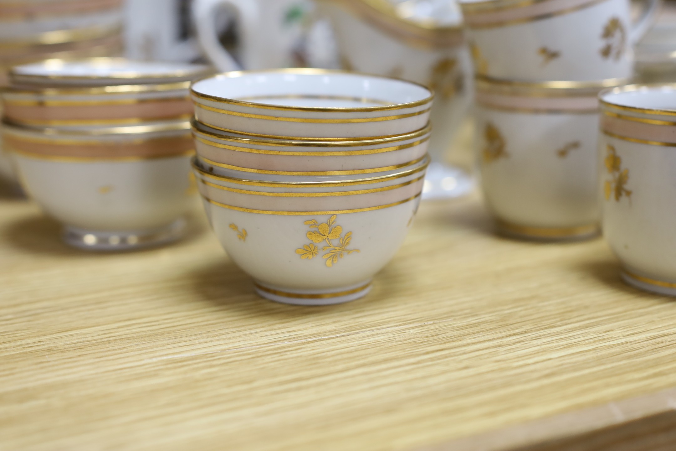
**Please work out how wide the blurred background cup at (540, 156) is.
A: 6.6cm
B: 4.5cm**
A

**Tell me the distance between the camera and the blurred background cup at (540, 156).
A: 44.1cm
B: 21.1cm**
A

